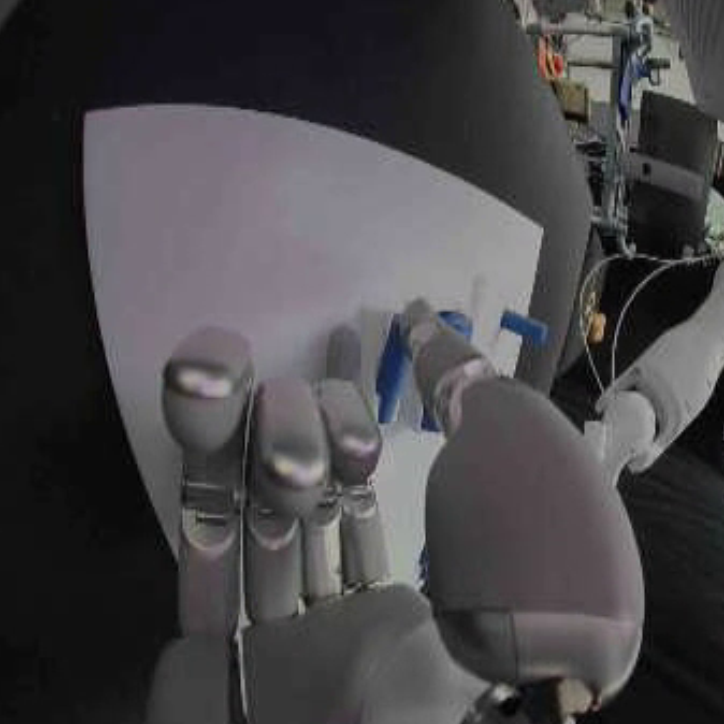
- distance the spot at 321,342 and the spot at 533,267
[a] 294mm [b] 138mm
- [a]
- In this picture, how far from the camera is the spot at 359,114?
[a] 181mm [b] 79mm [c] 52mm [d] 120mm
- [d]
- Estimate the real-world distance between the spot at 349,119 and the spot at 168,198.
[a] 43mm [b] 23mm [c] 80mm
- [c]
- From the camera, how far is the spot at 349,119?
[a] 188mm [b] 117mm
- [b]
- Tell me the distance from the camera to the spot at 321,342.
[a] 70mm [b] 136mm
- [b]
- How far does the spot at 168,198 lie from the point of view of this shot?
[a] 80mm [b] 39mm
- [a]
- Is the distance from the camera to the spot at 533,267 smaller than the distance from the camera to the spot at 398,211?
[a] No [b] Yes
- [a]
